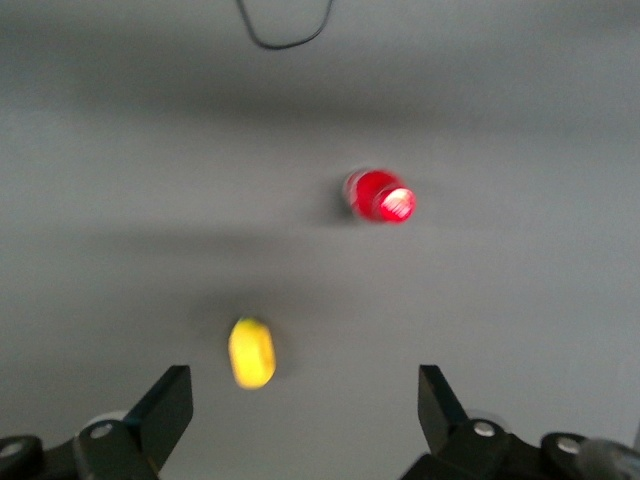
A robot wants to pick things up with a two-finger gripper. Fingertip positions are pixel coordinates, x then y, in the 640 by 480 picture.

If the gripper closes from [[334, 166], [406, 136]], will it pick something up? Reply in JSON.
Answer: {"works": false, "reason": "misses"}

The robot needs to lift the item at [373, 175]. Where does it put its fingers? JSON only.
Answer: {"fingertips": [[342, 197], [430, 207]]}

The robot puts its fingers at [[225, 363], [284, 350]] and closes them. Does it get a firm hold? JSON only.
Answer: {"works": true}

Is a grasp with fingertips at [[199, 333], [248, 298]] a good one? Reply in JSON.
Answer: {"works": false, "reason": "misses"}

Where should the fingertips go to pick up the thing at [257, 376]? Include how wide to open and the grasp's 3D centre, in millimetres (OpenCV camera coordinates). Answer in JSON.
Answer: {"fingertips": [[227, 354], [278, 344]], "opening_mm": 65, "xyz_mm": [-90, 137, 484]}

